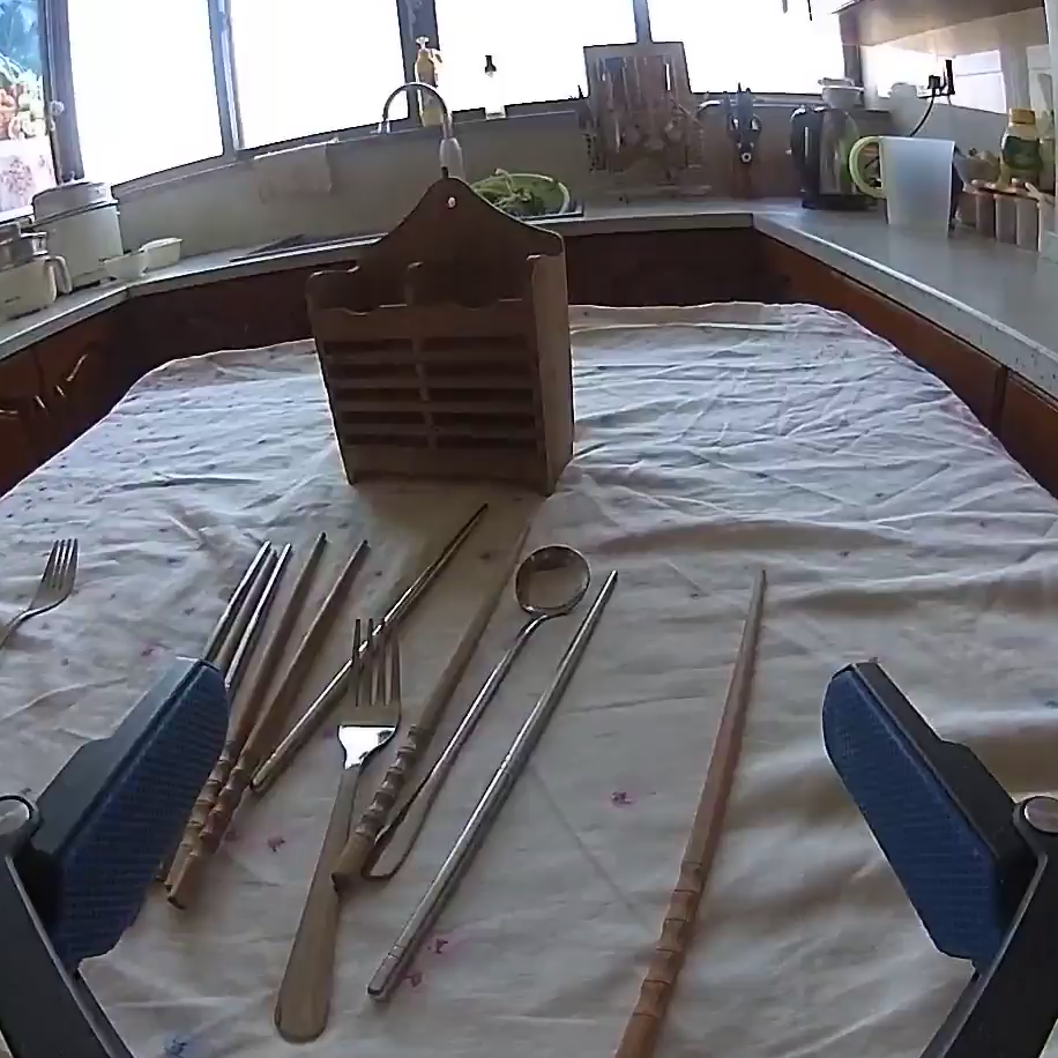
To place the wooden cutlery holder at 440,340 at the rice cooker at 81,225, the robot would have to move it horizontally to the left in the image.
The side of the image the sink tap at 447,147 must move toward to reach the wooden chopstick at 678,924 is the right.
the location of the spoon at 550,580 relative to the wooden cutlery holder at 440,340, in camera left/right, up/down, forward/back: 62 millimeters to the right, 129 millimeters down and 63 millimeters back
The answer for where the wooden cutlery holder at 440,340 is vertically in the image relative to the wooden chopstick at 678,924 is up.
